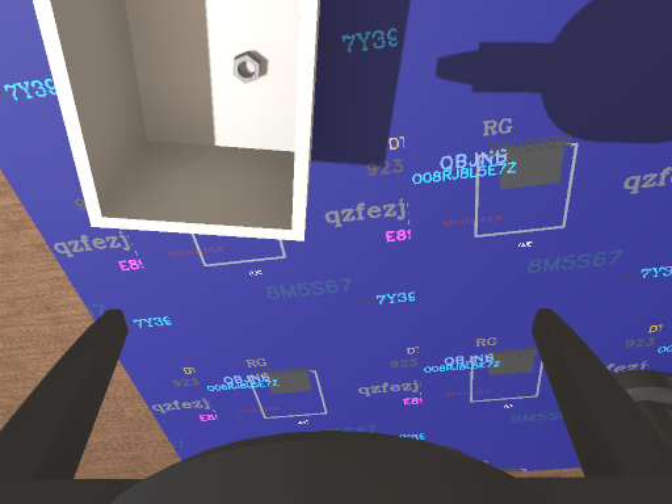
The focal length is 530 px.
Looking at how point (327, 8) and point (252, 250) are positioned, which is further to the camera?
point (252, 250)

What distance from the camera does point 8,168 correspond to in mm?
314

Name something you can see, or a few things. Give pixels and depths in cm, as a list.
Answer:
- nut (243, 74): 27.2 cm
- bin (188, 110): 28.8 cm

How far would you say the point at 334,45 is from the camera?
0.268 meters

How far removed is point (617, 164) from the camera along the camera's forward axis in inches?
12.25

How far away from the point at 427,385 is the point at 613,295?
0.521 ft

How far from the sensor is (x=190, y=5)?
0.254 metres

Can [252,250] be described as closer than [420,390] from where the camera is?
Yes

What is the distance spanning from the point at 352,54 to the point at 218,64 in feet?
0.224

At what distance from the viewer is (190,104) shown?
0.285 meters

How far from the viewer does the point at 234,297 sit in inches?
14.97

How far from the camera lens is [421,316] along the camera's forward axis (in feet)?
1.287

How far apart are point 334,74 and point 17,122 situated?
0.177m

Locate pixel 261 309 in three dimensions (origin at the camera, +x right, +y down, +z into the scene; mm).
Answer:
(-54, 41, 388)

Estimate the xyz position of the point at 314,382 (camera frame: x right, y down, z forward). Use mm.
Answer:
(-18, 108, 442)

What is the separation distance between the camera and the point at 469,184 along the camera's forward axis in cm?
32.0

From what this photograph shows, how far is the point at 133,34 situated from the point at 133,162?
0.062 metres
